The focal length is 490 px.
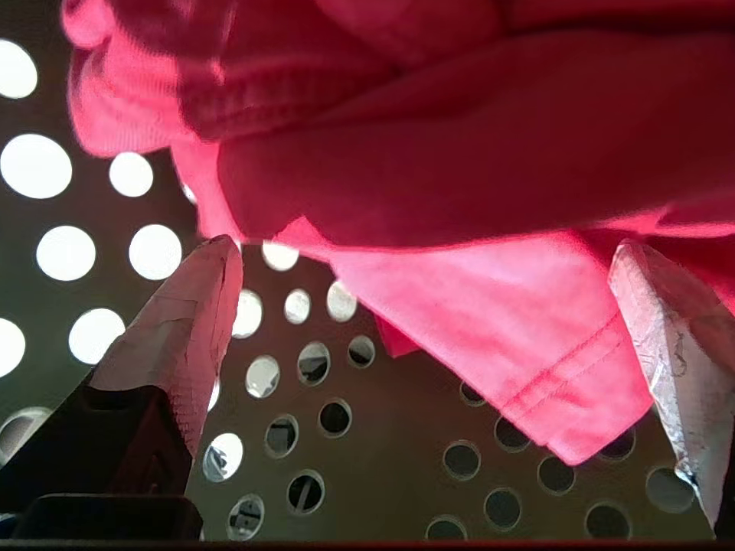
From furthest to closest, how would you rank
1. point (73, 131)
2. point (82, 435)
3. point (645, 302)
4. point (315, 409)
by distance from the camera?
point (315, 409) > point (73, 131) > point (645, 302) > point (82, 435)

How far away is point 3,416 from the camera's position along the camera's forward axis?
127 millimetres

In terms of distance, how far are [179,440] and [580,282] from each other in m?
0.114

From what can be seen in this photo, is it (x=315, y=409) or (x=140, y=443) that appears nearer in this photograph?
(x=140, y=443)

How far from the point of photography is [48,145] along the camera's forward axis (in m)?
0.136

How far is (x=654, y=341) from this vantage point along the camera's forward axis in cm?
9.4

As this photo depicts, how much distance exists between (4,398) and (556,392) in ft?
0.525

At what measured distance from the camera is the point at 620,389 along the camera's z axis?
0.504 ft

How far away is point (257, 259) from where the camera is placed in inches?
7.31

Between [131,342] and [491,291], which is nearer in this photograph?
[131,342]

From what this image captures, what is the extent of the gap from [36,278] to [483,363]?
0.459ft

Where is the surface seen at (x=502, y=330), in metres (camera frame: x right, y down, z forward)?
(0.046, 0.019, 0.168)

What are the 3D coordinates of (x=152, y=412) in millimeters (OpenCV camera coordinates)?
(-31, 20, 74)

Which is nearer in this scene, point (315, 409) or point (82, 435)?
point (82, 435)

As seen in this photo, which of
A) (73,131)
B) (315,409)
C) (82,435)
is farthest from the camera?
(315,409)

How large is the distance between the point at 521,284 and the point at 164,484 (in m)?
0.115

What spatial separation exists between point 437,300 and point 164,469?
114 millimetres

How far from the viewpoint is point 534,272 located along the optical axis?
0.149 m

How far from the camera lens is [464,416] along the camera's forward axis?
0.674 feet

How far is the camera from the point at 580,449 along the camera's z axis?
0.172 meters

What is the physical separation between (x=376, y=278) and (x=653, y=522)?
12.9cm

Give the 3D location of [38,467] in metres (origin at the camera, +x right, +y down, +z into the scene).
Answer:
(-0.042, 0.025, 0.065)

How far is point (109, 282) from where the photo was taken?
0.147 metres
